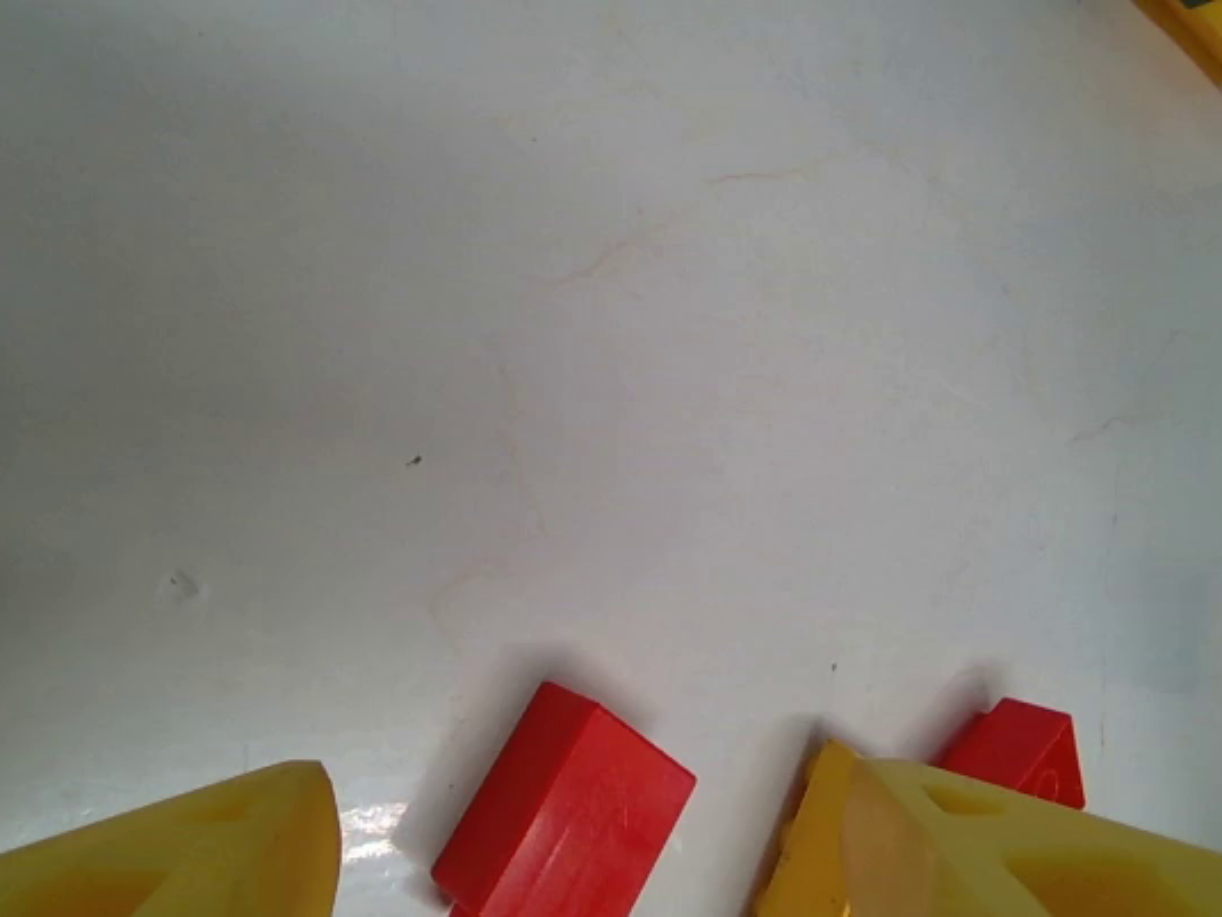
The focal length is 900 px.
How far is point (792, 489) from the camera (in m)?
0.199
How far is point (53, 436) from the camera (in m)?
0.113
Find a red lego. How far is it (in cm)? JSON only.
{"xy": [550, 856], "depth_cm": 14.6}
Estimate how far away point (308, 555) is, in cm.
13.4
